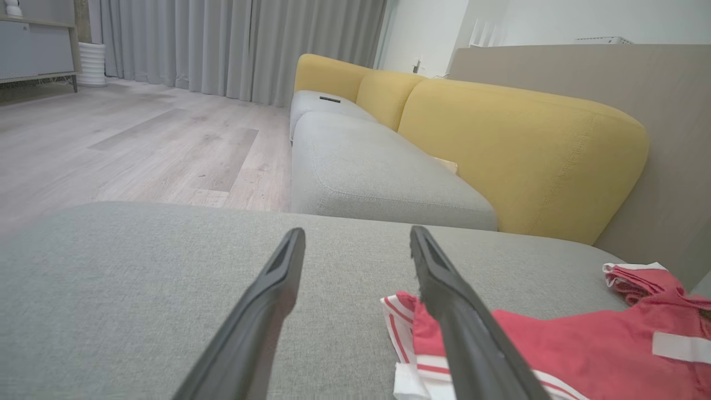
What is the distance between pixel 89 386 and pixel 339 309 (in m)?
0.185

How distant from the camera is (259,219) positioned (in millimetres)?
396

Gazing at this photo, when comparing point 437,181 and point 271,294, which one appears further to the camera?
point 437,181

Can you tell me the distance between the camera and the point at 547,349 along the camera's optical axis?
23.3 cm

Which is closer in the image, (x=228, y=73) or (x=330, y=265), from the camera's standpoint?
(x=330, y=265)

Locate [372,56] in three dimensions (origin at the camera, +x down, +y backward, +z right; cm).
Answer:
(-199.2, -345.2, 22.6)

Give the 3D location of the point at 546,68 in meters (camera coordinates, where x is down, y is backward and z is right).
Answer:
(-0.588, -1.078, 0.783)

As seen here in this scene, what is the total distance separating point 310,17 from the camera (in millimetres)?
3105

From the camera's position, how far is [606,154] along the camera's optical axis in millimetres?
662

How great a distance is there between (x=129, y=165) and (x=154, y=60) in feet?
8.622

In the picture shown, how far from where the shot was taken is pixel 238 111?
269.3 centimetres

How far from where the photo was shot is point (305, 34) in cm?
317.4

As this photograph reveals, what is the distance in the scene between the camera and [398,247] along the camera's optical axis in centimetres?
39.0

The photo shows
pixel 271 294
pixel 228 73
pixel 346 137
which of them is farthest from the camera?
pixel 228 73

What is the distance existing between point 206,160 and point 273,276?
1.603 m

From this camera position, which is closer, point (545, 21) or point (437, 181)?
point (437, 181)

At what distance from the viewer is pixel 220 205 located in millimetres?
1090

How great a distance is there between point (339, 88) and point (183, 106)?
144.5cm

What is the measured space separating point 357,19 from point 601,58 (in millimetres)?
3069

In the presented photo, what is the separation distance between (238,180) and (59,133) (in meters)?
1.014

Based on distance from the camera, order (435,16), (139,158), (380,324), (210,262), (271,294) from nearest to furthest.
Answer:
(271,294) < (380,324) < (210,262) < (139,158) < (435,16)

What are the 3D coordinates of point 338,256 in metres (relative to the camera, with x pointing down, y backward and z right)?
(0.055, -0.338, -0.022)

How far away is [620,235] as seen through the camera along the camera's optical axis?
2.529 ft
